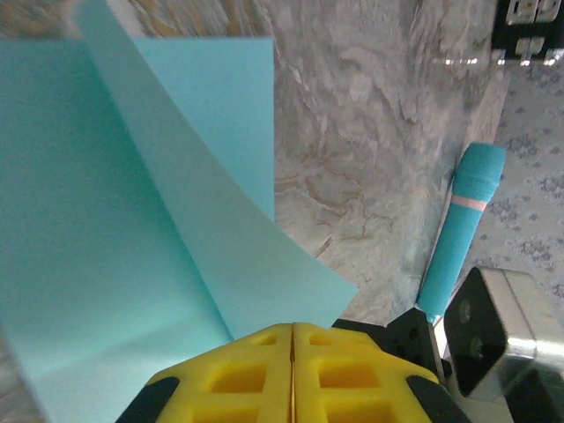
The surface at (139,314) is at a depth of 11.5cm.
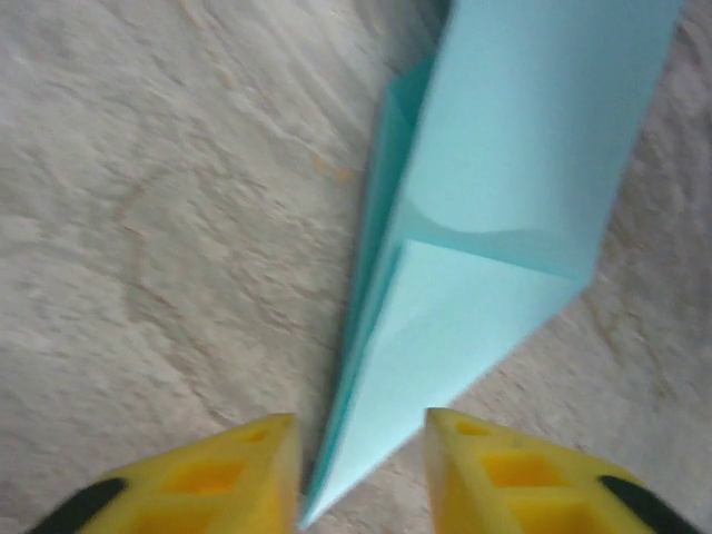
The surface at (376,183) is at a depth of 12.7cm.
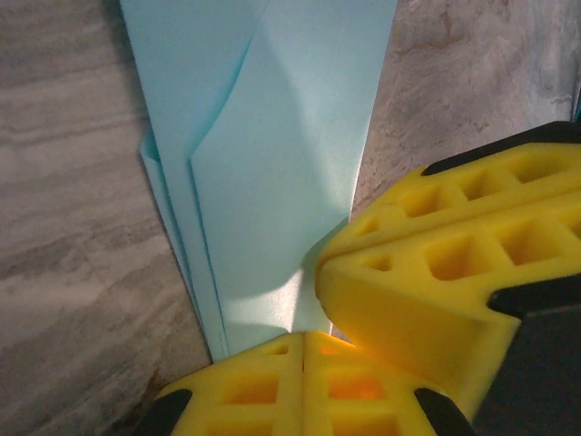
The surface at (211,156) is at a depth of 6.5cm.
